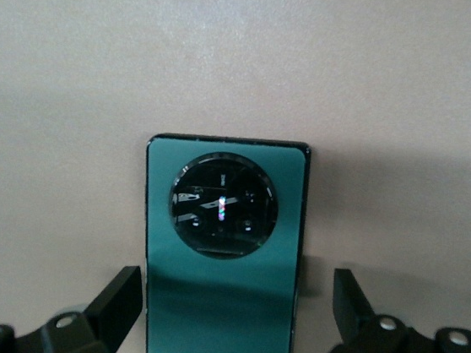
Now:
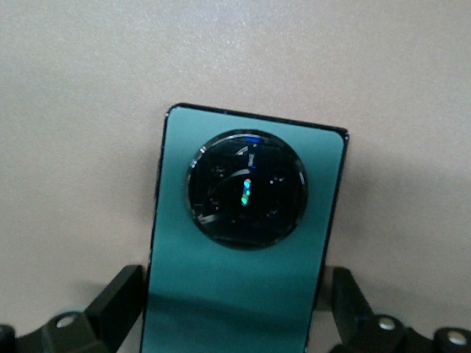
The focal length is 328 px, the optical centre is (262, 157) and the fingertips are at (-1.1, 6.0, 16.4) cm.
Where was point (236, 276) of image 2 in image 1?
[221, 279]
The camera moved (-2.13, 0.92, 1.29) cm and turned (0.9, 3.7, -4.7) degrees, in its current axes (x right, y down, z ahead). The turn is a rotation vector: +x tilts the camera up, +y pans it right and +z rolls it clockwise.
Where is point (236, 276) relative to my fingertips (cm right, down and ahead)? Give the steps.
Same point in image 1: (221, 279)
Lens distortion: small
Without the rotation = (221, 279) rotated by (-0.9, -3.7, 4.7) degrees = (189, 282)
Parallax in x = 189 - 236 = -47 px
Pixels from centre = 189 - 262 = -73 px
Depth = (focal length × move right - pixels from centre × move ahead) / parallax = (328 × (-2.13) - (-73) × 1.29) / (-47) = (-698.64 - (-94.17)) / (-47) = -604.47 / (-47) = 12.9 cm
Right of the camera = (x - centre x) × depth / focal length = (236 - 262) × 12.9 / 328 = -1.0 cm
Down from the camera = (y - centre y) × depth / focal length = (276 - 157) × 12.9 / 328 = 4.7 cm
From the fingertips = (right, down, depth) - fingertips = (-1.0, 4.7, 12.9) - (-1.1, 6.0, 16.4) = (0.1, -1.3, -3.5) cm
Would closing now pinch that exact spot? maybe
